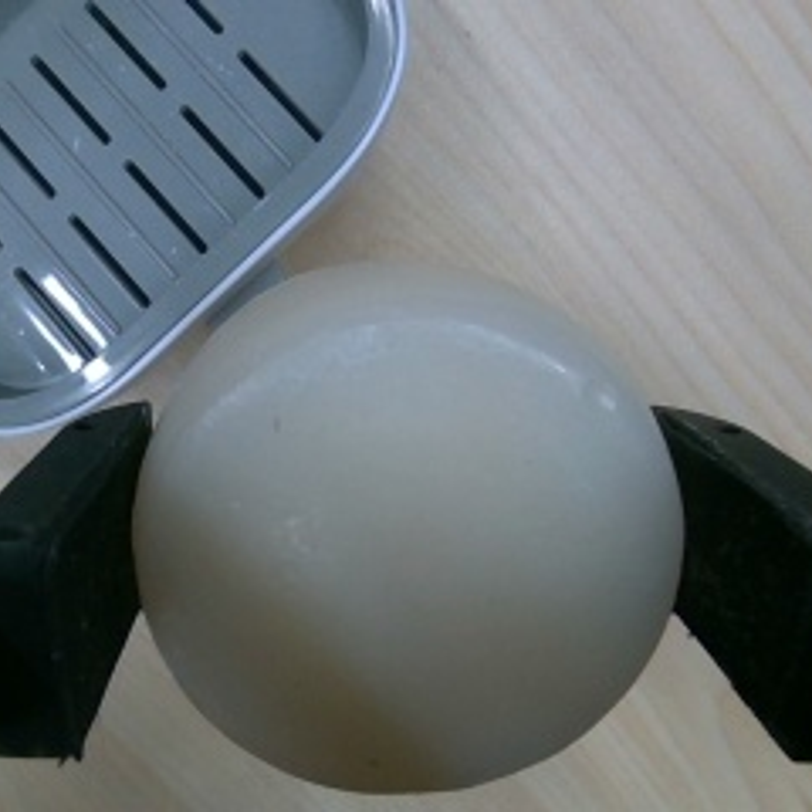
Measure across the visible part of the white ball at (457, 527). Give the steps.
Actual size ≈ 6.1 cm
Edge pixels: (137, 527), (681, 527)
Size in the image = 681 − 137 = 544 px
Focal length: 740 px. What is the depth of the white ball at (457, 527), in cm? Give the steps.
Depth = focal length × actual size ÷ size in the image = 740 × 6.1 ÷ 544 = 8.3 cm
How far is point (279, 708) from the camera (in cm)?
8.4
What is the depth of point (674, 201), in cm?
19.3
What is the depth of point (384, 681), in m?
0.081
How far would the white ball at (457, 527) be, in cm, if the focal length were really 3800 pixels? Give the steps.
Depth = focal length × actual size ÷ size in the image = 3800 × 6.1 ÷ 544 = 42.6 cm
